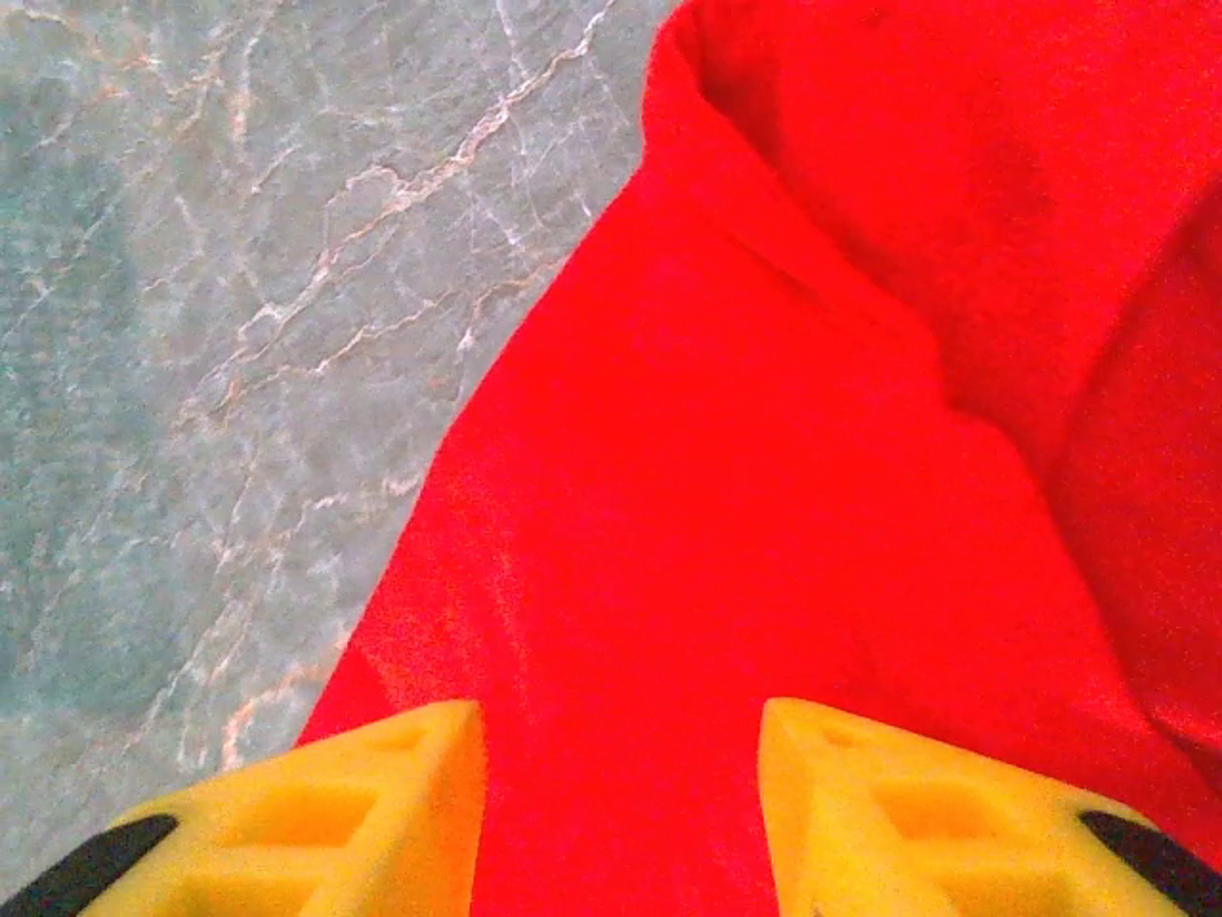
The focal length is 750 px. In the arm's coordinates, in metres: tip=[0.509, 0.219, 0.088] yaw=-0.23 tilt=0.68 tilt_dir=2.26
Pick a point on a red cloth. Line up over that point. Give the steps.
Red cloth: pixel (850, 428)
Spot straight below the gripper: (780, 624)
Gap right in the picture: about 0.013 m
Gap up in the picture: about 0.037 m
Picture right, in the arm's axes = (cos(yaw), sin(yaw)) = (cos(-0.23), sin(-0.23)) = (0.974, -0.228)
Picture up, in the arm's axes = (-sin(yaw), cos(yaw)) = (0.228, 0.974)
Move = gap right * picture right + gap up * picture up = 0.013 * (0.974, -0.228) + 0.037 * (0.228, 0.974) = (0.021, 0.033) m
New position = tip + move = (0.509, 0.219) + (0.021, 0.033) = (0.530, 0.252) m
Distance to move = sqrt(0.021^2 + 0.033^2) = 0.039 m
Lined up before the move (within 0.02 m)? 0.039 >= 0.02, so no
